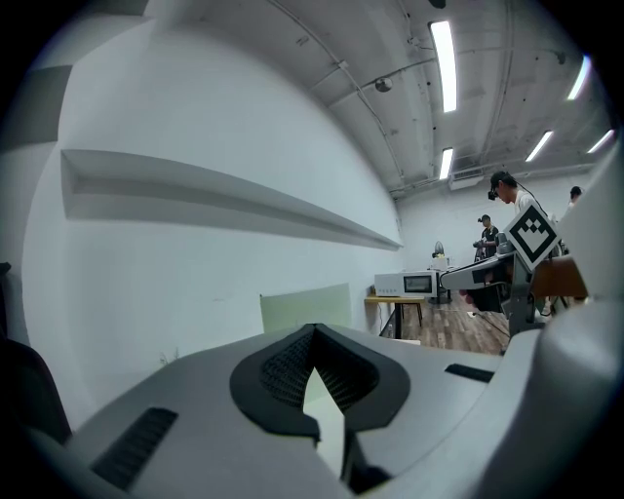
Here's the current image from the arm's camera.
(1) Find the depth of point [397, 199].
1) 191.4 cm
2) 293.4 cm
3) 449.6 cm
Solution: 3
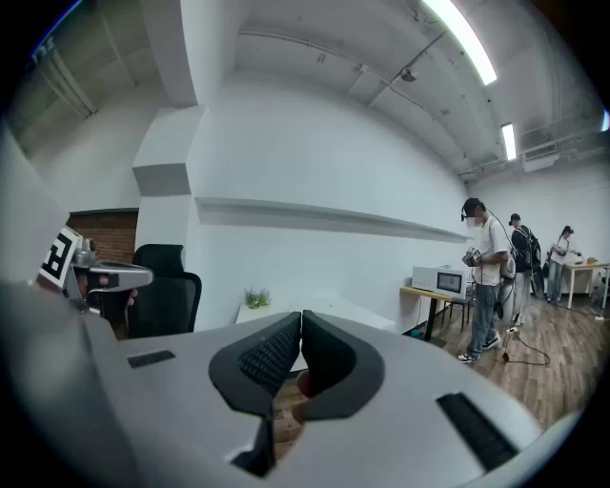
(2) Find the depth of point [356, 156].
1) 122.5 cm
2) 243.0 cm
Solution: 1
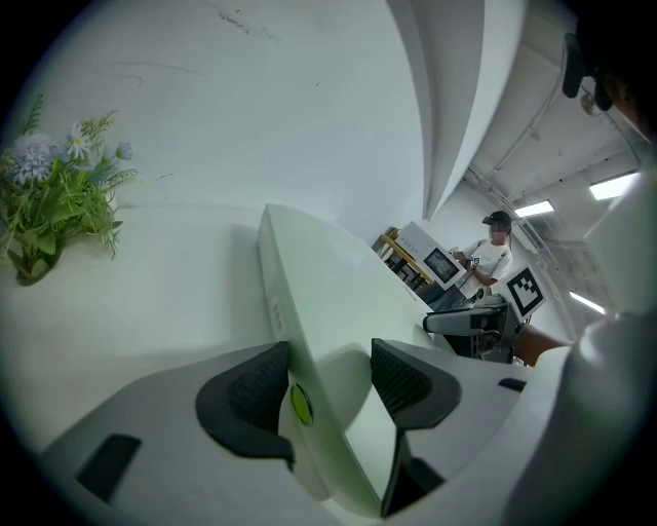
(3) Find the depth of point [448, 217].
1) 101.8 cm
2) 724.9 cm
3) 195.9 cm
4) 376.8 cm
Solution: 4
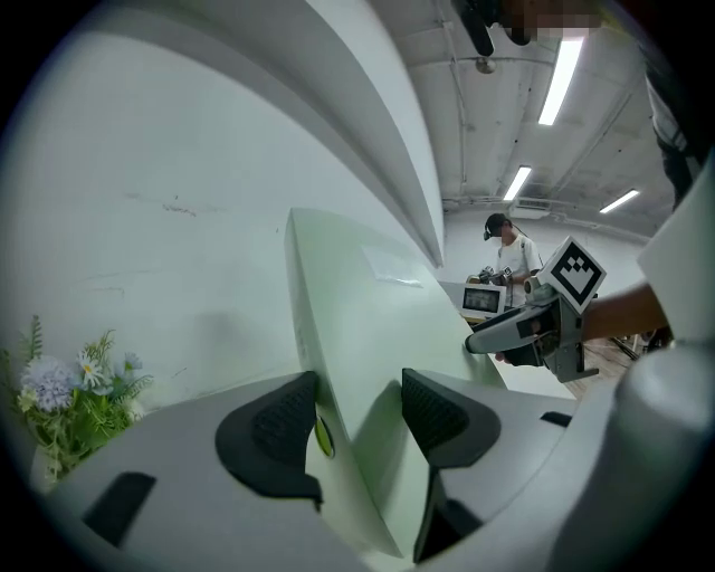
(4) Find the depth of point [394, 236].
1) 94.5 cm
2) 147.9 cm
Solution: 1
